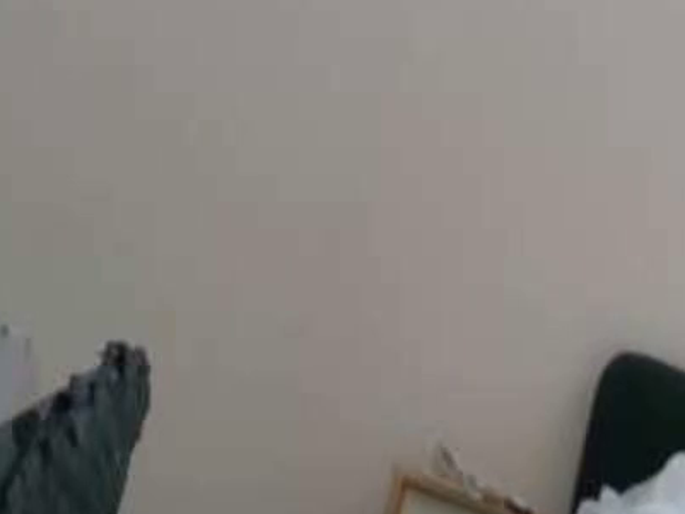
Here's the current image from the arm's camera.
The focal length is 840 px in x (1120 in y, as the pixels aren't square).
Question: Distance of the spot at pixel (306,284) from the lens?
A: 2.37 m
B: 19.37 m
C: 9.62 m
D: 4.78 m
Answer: A

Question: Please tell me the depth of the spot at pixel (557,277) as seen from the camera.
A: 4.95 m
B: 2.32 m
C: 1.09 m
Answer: B

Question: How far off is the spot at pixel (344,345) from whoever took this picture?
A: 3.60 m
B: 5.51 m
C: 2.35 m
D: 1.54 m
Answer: C

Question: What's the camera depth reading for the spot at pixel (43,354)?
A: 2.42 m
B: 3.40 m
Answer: A

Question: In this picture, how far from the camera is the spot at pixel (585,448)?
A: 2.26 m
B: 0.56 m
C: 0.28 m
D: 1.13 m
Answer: A

